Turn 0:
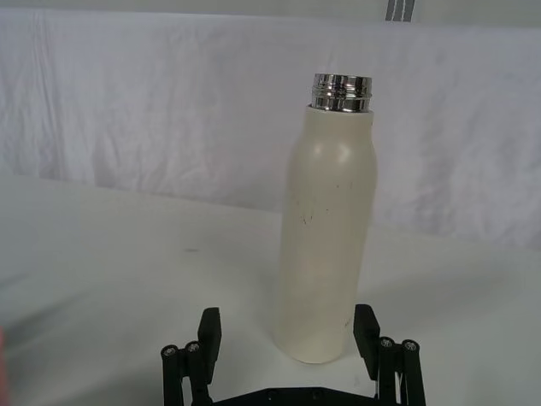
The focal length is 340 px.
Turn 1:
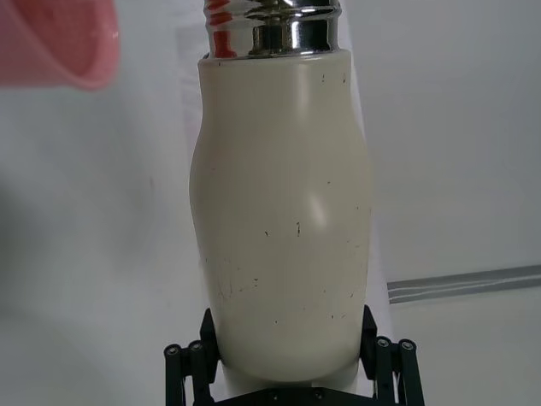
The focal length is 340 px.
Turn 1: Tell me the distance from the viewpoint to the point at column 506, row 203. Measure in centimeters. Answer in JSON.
{"value_cm": 72.6}
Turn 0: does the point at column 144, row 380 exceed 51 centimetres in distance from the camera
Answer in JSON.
{"value": false}
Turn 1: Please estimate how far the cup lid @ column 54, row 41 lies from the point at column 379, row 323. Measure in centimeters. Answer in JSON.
{"value_cm": 57.7}
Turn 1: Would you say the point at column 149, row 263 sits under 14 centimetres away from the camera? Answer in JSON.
{"value": false}
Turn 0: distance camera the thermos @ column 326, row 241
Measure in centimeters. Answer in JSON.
{"value_cm": 23.4}
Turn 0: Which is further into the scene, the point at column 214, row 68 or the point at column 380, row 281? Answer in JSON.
{"value": "point at column 214, row 68"}
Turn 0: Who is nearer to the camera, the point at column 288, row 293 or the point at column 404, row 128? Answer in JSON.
{"value": "point at column 288, row 293"}
